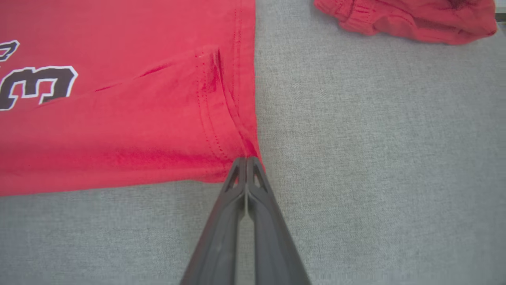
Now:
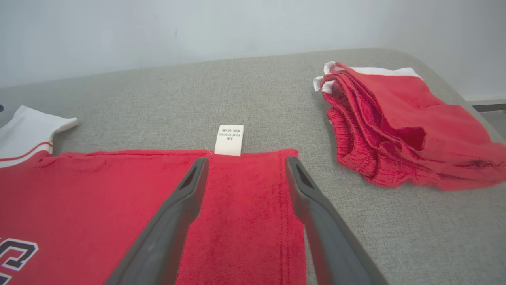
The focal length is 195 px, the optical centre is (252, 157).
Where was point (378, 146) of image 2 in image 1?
out of view
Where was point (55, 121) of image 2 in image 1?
out of view
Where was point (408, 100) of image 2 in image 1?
out of view
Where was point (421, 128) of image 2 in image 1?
out of view
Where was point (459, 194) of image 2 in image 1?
[432, 47]
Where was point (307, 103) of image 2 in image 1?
out of view
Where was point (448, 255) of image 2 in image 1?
[409, 95]
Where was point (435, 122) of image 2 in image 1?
out of view
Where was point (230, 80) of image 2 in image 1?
out of view
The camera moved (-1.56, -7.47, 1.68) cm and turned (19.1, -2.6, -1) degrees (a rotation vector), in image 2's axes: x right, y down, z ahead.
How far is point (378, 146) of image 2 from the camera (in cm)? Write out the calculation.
Same point in image 1: out of view, so can't triangulate
Estimated depth ~ 16.1 cm
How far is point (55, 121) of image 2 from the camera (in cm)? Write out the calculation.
Same point in image 1: out of view, so can't triangulate
Estimated depth ~ 23.9 cm
